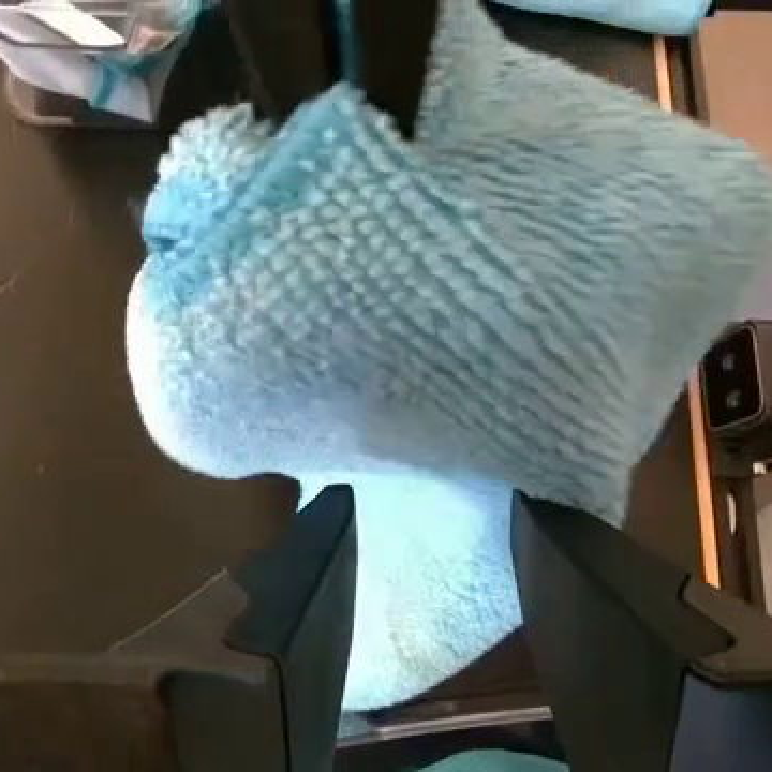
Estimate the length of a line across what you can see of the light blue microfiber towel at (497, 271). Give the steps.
Real span ≈ 7.8 cm
Opposite edges: (214, 475), (701, 126)
Apparent span = sqrt((701 - 214)^2 + (475 - 126)^2) = 599 px
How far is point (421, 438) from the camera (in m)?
0.09
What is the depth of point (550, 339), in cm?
8.2
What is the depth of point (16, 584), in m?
0.32
